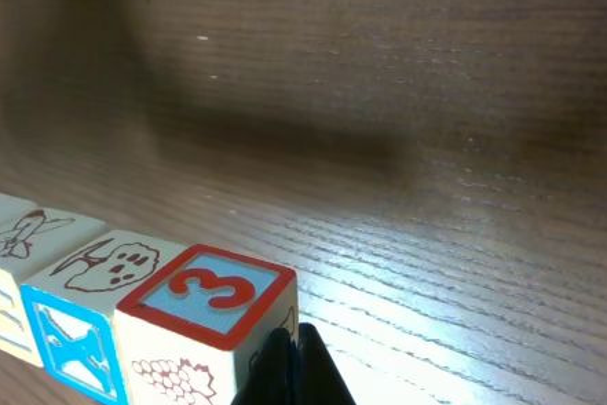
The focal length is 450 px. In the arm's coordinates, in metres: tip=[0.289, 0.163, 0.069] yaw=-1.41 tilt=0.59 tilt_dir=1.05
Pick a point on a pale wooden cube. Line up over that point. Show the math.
Pale wooden cube: pixel (197, 317)
Where the gripper would land: (381, 279)
Gap right in the picture ~ -0.014 m
Gap up in the picture ~ 0.010 m, ignoring height (the point only appears below the landing spot because of the viewpoint)
Picture right, in the arm's axes = (cos(yaw), sin(yaw)) = (cos(-1.41), sin(-1.41)) = (0.160, -0.987)
Picture up, in the arm's axes = (-sin(yaw), cos(yaw)) = (0.987, 0.160)
Move = gap right * picture right + gap up * picture up = -0.014 * (0.160, -0.987) + 0.010 * (0.987, 0.160) = (0.008, 0.015) m
Target = tip + move = (0.289, 0.163) + (0.008, 0.015) = (0.297, 0.178) m
Distance to move = sqrt(0.008**2 + 0.015**2) = 0.017 m
Lined up to begin with (within 0.02 m)? 0.017 < 0.02, so yes
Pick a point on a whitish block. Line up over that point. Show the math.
Whitish block: pixel (72, 295)
Where the gripper would land: (381, 279)
Gap right in the picture ~ -0.047 m
Gap up in the picture ~ 0.012 m, ignoring height (the point only appears below the landing spot because of the viewpoint)
Picture right, in the arm's axes = (cos(yaw), sin(yaw)) = (cos(-1.41), sin(-1.41)) = (0.160, -0.987)
Picture up, in the arm's axes = (-sin(yaw), cos(yaw)) = (0.987, 0.160)
Move = gap right * picture right + gap up * picture up = -0.047 * (0.160, -0.987) + 0.012 * (0.987, 0.160) = (0.004, 0.048) m
Target = tip + move = (0.289, 0.163) + (0.004, 0.048) = (0.293, 0.211) m
Distance to move = sqrt(0.004**2 + 0.048**2) = 0.048 m
Lined up to begin with (within 0.02 m)? 0.048 >= 0.02, so no
